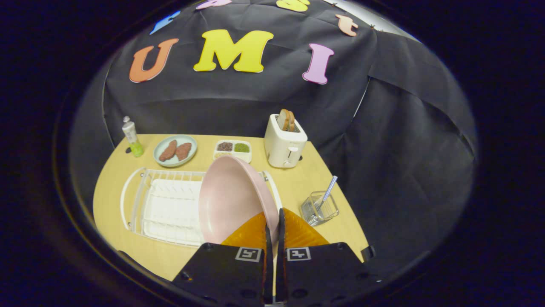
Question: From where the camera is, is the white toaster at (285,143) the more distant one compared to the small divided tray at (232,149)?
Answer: No.

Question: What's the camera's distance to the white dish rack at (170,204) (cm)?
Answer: 31 cm.

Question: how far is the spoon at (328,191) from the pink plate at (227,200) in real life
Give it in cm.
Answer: 26 cm.

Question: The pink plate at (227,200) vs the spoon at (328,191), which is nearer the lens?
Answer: The pink plate.

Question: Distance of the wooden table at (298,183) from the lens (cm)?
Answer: 53 cm.

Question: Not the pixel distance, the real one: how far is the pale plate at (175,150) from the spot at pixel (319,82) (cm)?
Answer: 85 cm.

